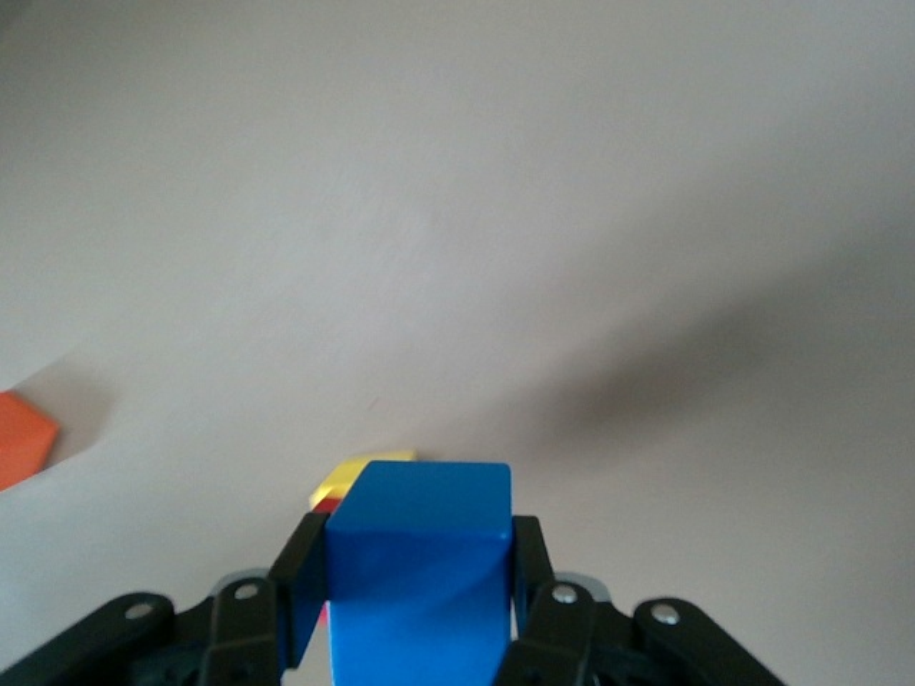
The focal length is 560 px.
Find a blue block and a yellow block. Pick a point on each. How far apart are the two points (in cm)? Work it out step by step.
Blue block: pixel (418, 536), depth ≈ 13.9 cm
Yellow block: pixel (338, 479), depth ≈ 34.9 cm
Difference in the image plane ≈ 7.6 cm
Depth difference = 34.9 − 13.9 = 21.0 cm
Total distance = √(difference in the image plane² + depth difference²) = √(7.6² + 21.0²) = 22.3 cm
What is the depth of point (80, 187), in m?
0.36
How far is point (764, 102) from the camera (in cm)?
29.1
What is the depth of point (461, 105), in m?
0.32
